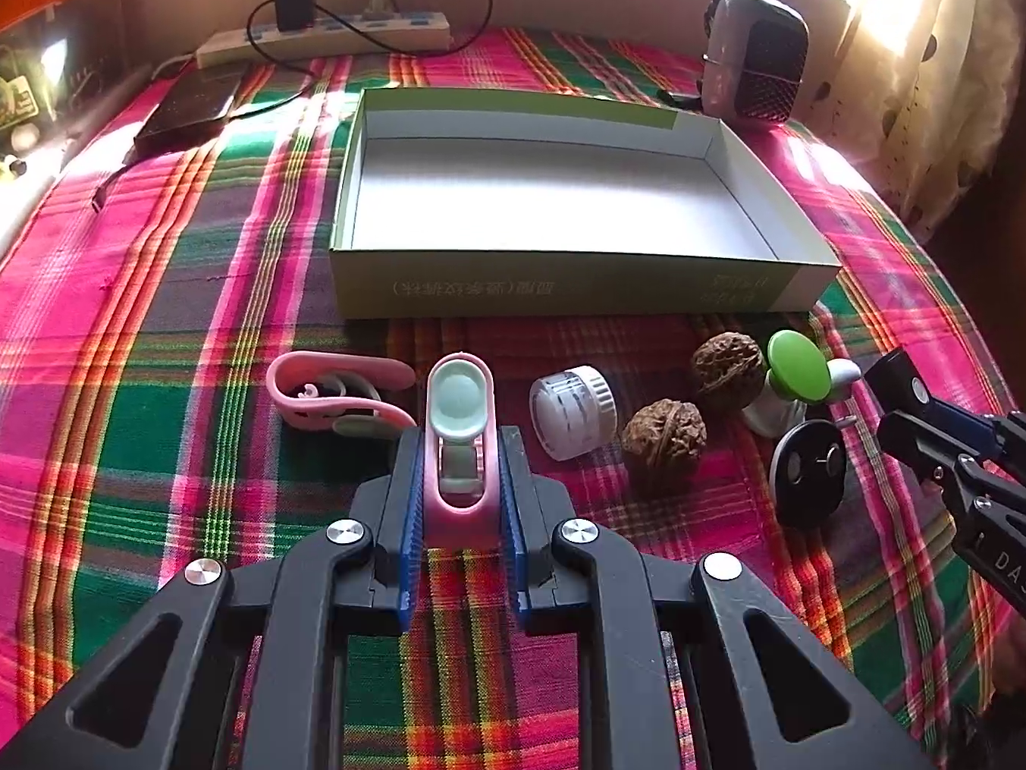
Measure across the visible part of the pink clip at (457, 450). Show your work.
Actual size ~ 1.7 cm
Opposite edges: (424, 451), (498, 450)
Size in the image = sqrt((498 - 424)**2 + (451 - 450)**2) = 74 px
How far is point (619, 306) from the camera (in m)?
0.185
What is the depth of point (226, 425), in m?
0.148
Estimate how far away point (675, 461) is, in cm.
12.9
